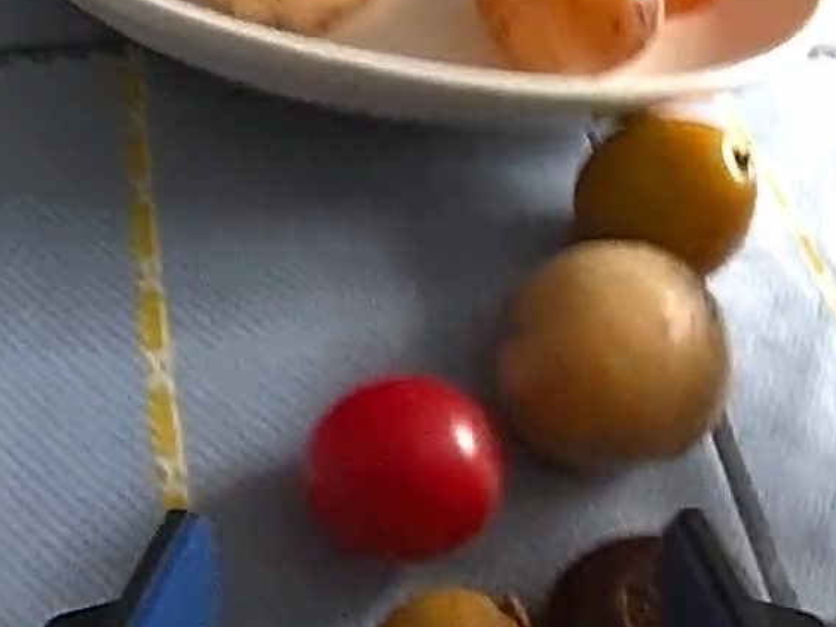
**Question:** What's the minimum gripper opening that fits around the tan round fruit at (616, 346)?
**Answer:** around 40 mm

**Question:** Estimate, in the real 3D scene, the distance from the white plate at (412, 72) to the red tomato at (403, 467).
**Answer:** around 72 mm

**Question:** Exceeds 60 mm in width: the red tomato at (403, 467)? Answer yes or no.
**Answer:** no

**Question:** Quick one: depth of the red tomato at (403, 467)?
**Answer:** around 133 mm

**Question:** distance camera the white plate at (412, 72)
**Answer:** around 161 mm

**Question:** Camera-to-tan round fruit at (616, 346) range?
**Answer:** around 149 mm

